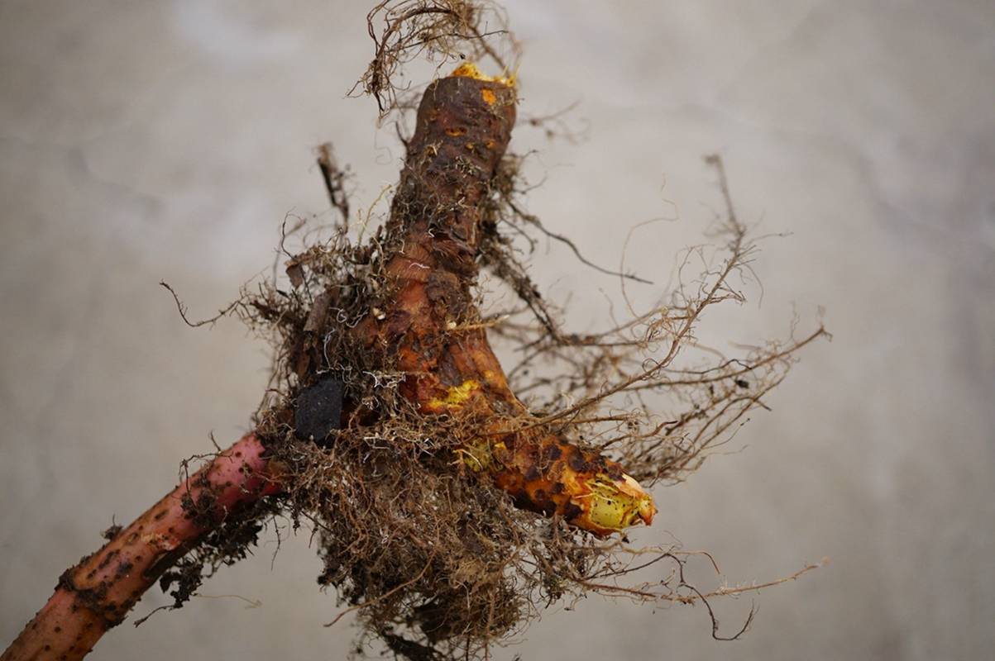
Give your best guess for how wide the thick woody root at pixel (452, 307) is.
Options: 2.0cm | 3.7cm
2.0cm

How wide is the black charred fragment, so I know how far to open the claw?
0.9cm

